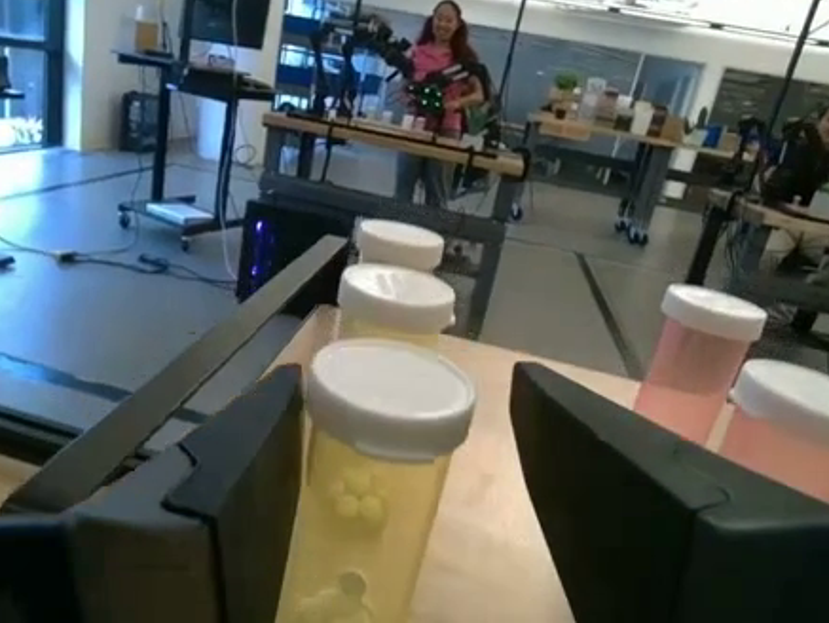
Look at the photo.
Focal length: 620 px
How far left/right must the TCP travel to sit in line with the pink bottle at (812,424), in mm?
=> right 76
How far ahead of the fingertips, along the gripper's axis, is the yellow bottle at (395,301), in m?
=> 0.027
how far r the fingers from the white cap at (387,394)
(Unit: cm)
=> 1.7
